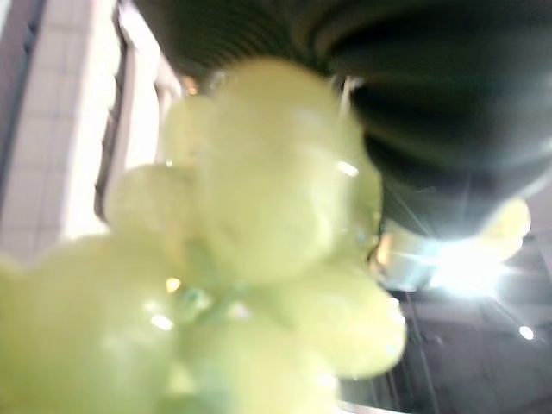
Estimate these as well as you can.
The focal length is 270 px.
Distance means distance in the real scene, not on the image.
Pixel <394, 28> and pixel <458, 249> are 53 millimetres apart.
The camera is separated from pixel <343, 162> by 74 millimetres.
The distance from the camera to pixel <259, 230> is 85 millimetres.
